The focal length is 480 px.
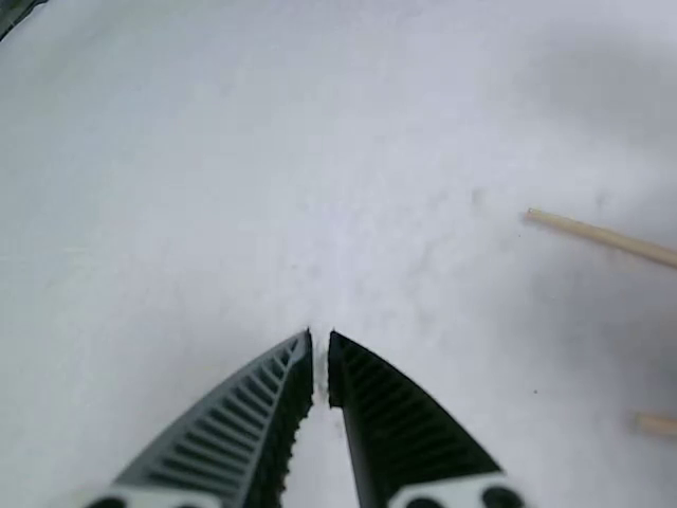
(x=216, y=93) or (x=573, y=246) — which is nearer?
(x=573, y=246)

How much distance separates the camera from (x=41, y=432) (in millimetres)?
206

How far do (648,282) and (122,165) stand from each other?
260 mm

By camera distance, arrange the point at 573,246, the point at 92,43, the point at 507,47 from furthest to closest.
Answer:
the point at 92,43, the point at 507,47, the point at 573,246

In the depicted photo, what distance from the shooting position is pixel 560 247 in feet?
0.662

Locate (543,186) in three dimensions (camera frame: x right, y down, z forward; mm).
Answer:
(96, -27, 215)

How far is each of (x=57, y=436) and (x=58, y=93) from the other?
215 mm

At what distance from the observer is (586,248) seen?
20.0cm

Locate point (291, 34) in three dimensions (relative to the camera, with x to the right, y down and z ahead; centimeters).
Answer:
(-2.2, -12.9, 29.2)

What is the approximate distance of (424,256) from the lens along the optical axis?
0.688 ft

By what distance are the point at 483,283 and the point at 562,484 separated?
3.00 inches

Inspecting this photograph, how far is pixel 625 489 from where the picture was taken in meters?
0.158

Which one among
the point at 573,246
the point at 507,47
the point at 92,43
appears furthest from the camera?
the point at 92,43

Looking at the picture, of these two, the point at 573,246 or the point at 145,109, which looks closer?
the point at 573,246

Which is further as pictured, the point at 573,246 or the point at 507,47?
the point at 507,47

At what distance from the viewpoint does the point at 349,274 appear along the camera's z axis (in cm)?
21.2

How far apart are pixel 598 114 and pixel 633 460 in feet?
0.494

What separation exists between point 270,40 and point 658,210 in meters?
0.225

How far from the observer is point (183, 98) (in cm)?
28.5

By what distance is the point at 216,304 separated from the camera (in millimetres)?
218

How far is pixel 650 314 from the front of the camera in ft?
0.601

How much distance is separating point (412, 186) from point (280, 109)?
90 millimetres

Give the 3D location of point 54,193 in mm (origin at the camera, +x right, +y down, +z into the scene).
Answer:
(-152, -31, 270)
